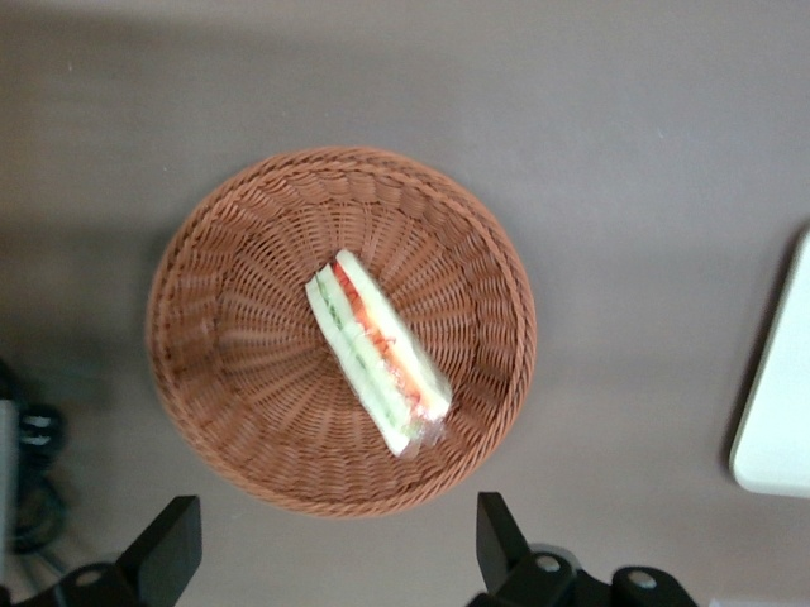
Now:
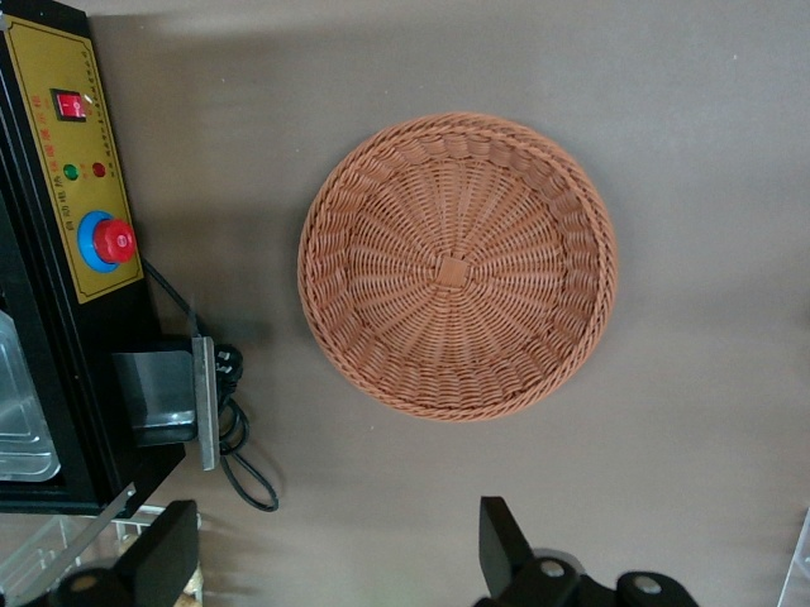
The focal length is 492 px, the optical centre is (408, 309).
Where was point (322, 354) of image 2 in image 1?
[172, 427]
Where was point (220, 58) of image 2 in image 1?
[67, 37]
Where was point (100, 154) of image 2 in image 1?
out of view
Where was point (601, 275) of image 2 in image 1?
[518, 354]
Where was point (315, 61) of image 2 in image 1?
[197, 63]
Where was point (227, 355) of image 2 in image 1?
[44, 422]
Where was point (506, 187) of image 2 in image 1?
[417, 242]
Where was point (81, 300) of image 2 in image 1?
out of view
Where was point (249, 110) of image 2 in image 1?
[103, 109]
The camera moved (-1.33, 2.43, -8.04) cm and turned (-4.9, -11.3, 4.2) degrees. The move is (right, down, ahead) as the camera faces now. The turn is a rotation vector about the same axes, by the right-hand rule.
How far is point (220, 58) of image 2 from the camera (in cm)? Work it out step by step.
Match in image 1: (67, 37)
Lens distortion: small
Corrected for the turn = (67, 37) rotated by (4.9, 11.3, -4.2) degrees = (165, 35)
Parallax in x = 165 - 220 = -55 px
Pixels from centre = 165 - 408 = -243 px
Depth = (focal length * move right - pixels from centre * move ahead) / parallax = (492 * (-1.33) - (-243) * (-8.04)) / (-55) = (-654.36 - 1953.72) / (-55) = -2608.08 / (-55) = 47.4 cm
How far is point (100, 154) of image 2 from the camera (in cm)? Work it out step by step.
Match in image 1: out of view, so can't triangulate
Depth ~ 47.0 cm
